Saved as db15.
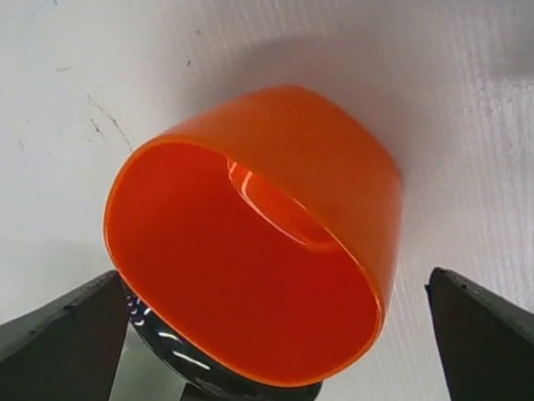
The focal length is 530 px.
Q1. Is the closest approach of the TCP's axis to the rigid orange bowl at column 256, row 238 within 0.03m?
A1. No

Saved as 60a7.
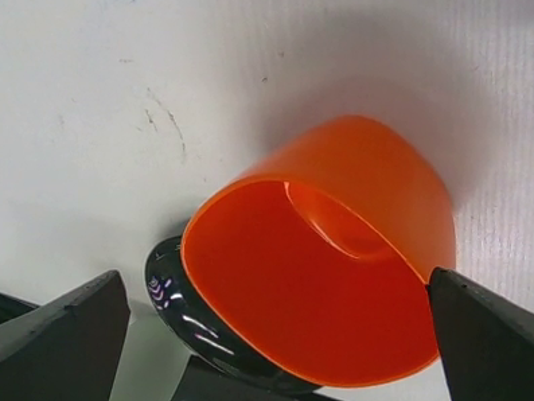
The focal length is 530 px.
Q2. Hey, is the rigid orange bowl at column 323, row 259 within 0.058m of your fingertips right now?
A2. No

